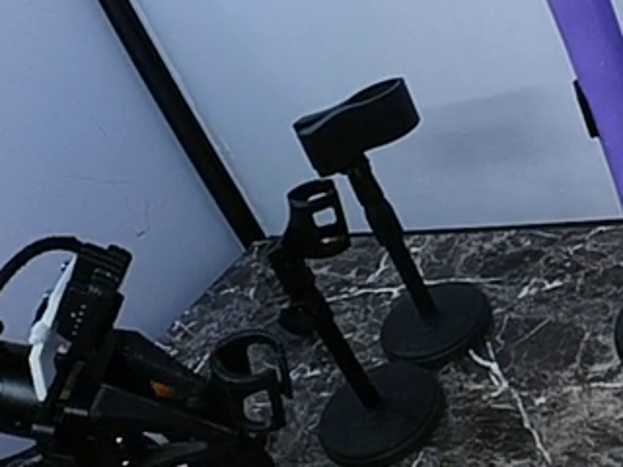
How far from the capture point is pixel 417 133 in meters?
0.737

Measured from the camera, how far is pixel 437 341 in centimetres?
58.9

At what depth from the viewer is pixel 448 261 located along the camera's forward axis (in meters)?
0.712

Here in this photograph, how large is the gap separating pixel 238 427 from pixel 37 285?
556 mm

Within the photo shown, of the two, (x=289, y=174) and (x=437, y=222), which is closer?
(x=437, y=222)

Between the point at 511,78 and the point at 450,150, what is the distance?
0.126 m

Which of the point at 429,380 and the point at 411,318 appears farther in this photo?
the point at 411,318

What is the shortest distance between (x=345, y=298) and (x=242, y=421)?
1.268 feet

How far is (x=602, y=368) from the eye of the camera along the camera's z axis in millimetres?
477

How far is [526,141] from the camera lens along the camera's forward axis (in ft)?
2.150

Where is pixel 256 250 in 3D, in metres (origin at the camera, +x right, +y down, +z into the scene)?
(-0.082, 0.025, 0.991)

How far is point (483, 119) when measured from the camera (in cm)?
67.1

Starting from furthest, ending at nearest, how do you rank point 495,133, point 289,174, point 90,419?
point 289,174 → point 495,133 → point 90,419

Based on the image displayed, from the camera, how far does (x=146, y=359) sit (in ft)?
1.195

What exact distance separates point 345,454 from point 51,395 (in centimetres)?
27.2

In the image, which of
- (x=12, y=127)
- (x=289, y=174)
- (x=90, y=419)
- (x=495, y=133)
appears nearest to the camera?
(x=90, y=419)

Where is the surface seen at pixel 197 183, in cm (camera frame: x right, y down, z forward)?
(-17.4, -7.5, 101.0)

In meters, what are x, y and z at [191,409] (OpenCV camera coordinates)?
(-0.066, 0.098, 0.357)

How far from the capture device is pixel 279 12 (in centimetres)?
74.8

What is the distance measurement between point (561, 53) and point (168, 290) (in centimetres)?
64.6

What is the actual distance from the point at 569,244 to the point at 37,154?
66.3cm

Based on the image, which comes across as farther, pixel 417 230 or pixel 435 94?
pixel 417 230

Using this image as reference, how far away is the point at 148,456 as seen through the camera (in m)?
0.356
